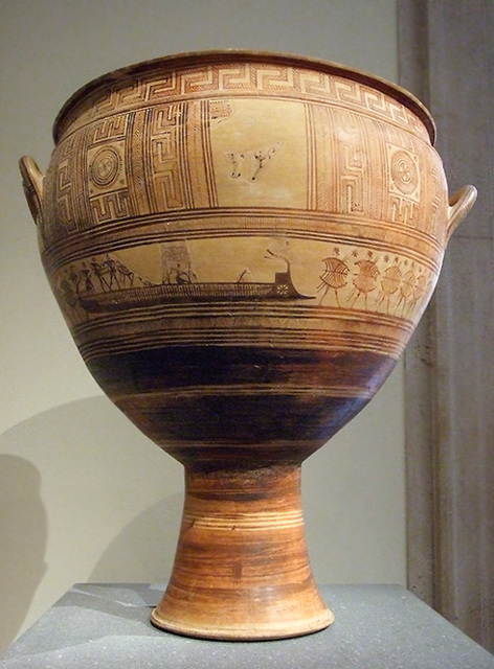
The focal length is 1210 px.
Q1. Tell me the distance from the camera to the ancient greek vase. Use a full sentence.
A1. The scene depth at the ancient greek vase is 1.92 m.

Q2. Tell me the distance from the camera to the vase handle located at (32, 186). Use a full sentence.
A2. The scene depth at the vase handle located at (32, 186) is 2.18 m.

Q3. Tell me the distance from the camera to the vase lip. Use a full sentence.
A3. The scene depth at the vase lip is 1.97 m.

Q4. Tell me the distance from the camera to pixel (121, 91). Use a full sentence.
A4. The scene depth at pixel (121, 91) is 2.03 m.

